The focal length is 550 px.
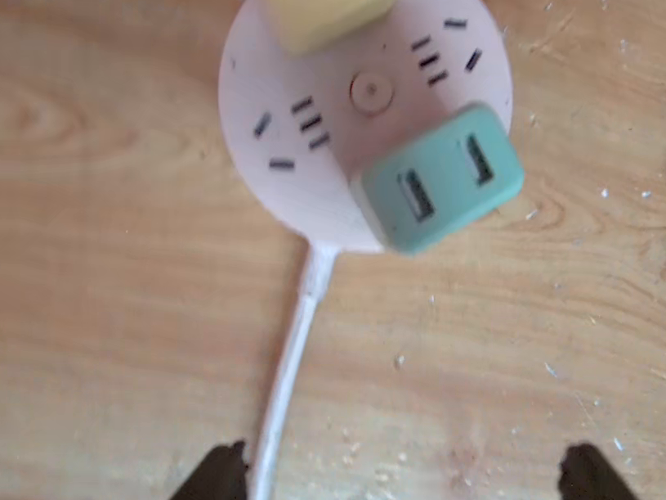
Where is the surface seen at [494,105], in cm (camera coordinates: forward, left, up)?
(18.0, -5.6, 4.7)

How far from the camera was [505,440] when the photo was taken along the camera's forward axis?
219 millimetres

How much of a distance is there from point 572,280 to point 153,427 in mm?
165

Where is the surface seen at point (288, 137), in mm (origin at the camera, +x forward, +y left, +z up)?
(178, 14, 35)

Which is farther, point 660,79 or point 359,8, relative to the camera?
point 660,79

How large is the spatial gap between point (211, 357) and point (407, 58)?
0.121 metres

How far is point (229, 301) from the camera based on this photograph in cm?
21.0

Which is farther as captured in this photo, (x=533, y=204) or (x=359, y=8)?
(x=533, y=204)

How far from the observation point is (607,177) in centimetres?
21.3

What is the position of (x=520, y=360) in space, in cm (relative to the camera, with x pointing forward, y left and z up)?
(21.7, -7.4, -3.9)

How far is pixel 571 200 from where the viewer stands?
213 mm

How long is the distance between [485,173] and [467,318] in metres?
0.088

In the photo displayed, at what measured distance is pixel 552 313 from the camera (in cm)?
21.6

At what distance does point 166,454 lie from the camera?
8.39 inches

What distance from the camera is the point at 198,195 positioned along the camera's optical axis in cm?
20.6

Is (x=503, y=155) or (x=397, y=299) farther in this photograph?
(x=397, y=299)

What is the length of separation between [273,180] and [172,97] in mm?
56

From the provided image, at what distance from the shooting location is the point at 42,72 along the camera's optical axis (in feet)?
0.658

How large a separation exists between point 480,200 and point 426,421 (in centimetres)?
10.7

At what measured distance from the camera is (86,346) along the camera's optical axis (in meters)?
0.209
